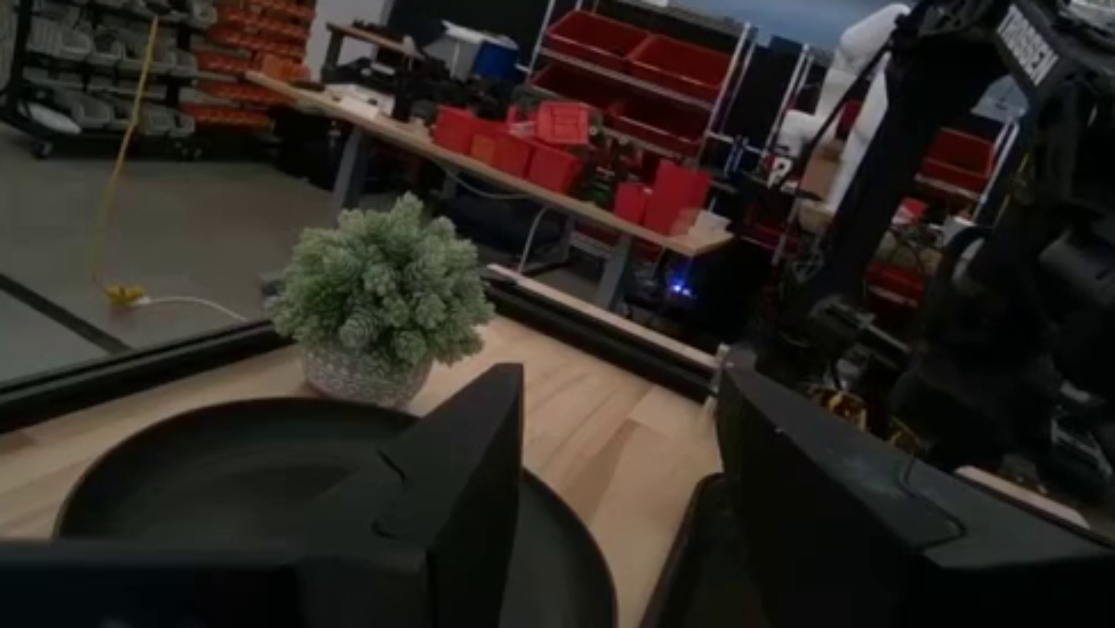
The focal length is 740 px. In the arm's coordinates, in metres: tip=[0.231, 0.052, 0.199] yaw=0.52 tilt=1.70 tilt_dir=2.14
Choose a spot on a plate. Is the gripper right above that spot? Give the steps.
Plate: pixel (241, 489)
Where the gripper would land: below the picture
Error right in the picture ≈ -0.120 m
Error up in the picture ≈ 0.255 m
Picture right, in the arm's axes = (cos(yaw), sin(yaw)) = (cos(0.52), sin(0.52)) = (0.868, 0.497)
Picture up, in the arm's axes = (-sin(yaw), cos(yaw)) = (-0.497, 0.868)
Move = error right × picture right + error up × picture up = -0.120 × (0.868, 0.497) + 0.255 × (-0.497, 0.868) = (-0.231, 0.162) m
Target = tip + move = (0.231, 0.052) + (-0.231, 0.162) = (0.000, 0.214) m
Distance to move = √((-0.231)² + 0.162²) = 0.282 m
Lined up (within 0.02 m)? 0.282 ≥ 0.02, so no
